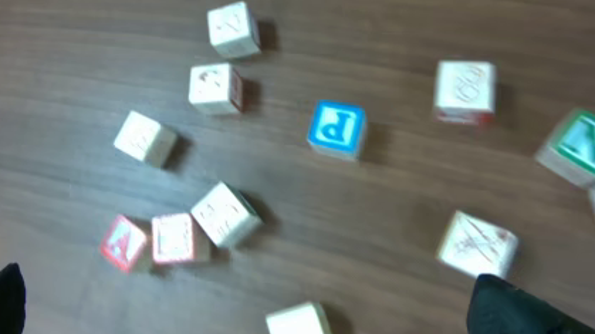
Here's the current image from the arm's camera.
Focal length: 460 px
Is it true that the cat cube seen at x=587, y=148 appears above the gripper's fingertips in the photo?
Yes.

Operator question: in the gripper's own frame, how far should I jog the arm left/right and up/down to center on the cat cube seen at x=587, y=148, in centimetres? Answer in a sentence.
The sideways and vertical offset from the gripper's axis to the cat cube seen at x=587, y=148 is 18.7 centimeters to the right and 4.4 centimeters down.

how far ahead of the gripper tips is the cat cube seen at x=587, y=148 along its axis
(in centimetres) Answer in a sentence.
The approach-axis offset between the TCP and the cat cube seen at x=587, y=148 is 15.4 centimeters.

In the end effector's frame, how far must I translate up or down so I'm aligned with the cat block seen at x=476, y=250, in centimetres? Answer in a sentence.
The up/down offset of the cat block seen at x=476, y=250 from the tool axis, in gripper coordinates, is 9.6 centimeters down.

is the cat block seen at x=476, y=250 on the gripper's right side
Yes.

